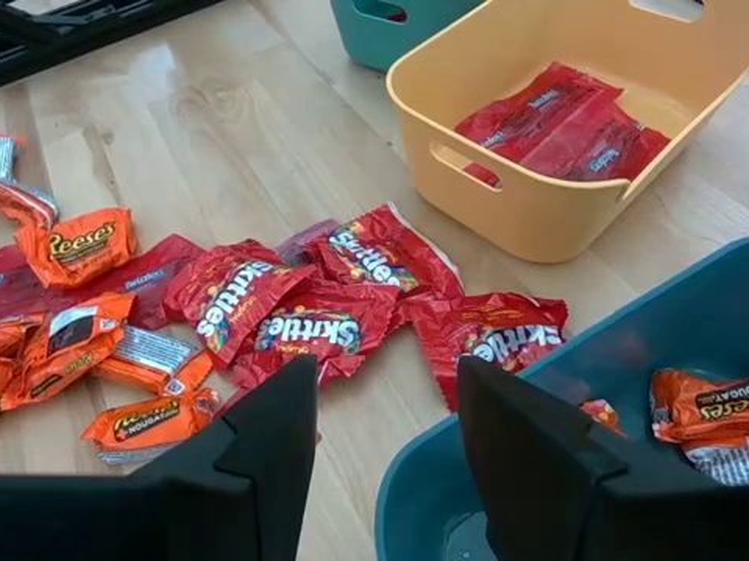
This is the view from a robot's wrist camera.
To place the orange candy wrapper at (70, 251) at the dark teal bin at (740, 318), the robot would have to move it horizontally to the right in the image.
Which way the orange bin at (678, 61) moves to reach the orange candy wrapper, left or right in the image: left.
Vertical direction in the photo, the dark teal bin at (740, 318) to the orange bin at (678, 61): up.
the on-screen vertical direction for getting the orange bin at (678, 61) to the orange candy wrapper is down
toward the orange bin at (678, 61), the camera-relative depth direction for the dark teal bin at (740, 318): farther
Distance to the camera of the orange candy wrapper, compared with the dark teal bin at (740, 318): farther.
